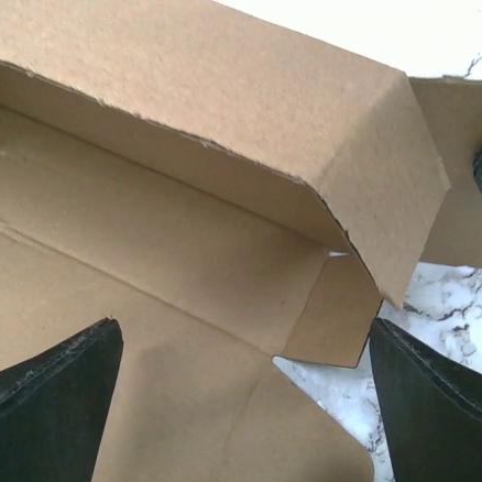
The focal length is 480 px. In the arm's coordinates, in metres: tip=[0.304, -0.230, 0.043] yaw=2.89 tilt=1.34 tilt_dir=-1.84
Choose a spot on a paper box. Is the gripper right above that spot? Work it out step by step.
Paper box: at (170, 164)
Going straight down, the gripper lands at: (242, 356)
Offset right in the picture ≈ -0.031 m
Offset up in the picture ≈ 0.077 m
Picture right, in the arm's axes = (cos(yaw), sin(yaw)) = (cos(2.89), sin(2.89)) = (-0.969, 0.249)
Picture up, in the arm's axes = (-sin(yaw), cos(yaw)) = (-0.249, -0.969)
Move = offset right · picture right + offset up · picture up = -0.031 · (-0.969, 0.249) + 0.077 · (-0.249, -0.969) = (0.011, -0.082) m
Target = tip + move = (0.304, -0.230) + (0.011, -0.082) = (0.315, -0.312) m
Length of the move = √(0.011² + (-0.082)²) = 0.083 m
Lined up (within 0.02 m)? 0.083 ≥ 0.02, so no
